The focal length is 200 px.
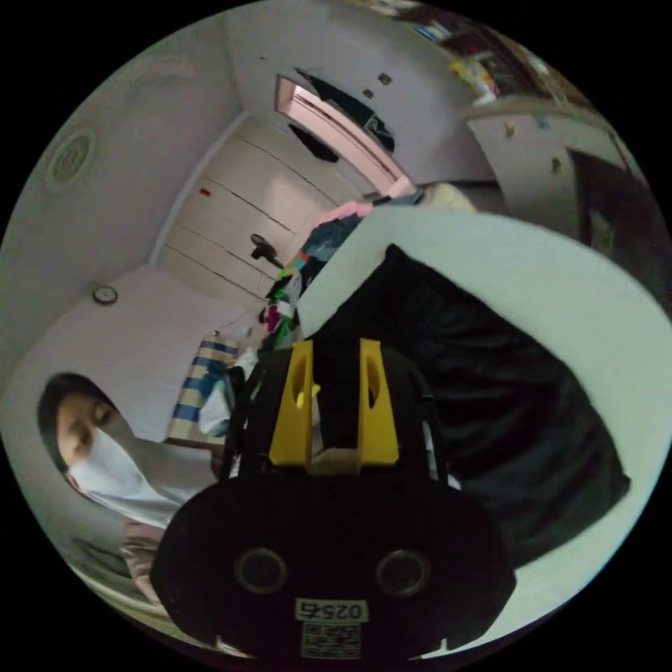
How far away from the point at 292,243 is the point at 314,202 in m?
0.781

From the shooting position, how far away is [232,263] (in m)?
2.828

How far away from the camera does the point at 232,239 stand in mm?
2597

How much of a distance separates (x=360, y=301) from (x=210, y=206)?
3241mm

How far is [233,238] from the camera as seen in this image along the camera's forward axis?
2595mm

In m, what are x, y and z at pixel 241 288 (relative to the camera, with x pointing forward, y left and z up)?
(3.147, 1.698, 0.945)

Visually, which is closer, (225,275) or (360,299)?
(360,299)

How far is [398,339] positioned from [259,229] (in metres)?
3.265

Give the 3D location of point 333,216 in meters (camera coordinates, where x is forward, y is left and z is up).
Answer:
(0.942, 0.026, 0.678)

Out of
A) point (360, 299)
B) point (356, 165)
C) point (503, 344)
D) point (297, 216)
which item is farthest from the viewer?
point (297, 216)

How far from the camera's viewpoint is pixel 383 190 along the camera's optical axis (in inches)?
90.59

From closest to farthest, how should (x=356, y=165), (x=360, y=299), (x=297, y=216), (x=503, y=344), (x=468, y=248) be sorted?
(x=503, y=344)
(x=468, y=248)
(x=360, y=299)
(x=356, y=165)
(x=297, y=216)

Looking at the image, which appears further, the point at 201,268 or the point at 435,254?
the point at 201,268

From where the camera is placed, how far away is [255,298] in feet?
11.006

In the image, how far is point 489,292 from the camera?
0.199m

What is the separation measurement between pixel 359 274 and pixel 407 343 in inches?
9.88

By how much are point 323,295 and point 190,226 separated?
317.0cm

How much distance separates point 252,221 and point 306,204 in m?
0.904

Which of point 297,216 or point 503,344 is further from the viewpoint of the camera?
point 297,216

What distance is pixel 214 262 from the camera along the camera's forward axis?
2686 millimetres

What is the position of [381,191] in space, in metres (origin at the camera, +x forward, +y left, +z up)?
(2.305, -0.617, 2.162)

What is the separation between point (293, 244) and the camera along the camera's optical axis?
10.017 ft

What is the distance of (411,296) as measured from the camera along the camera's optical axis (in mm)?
298
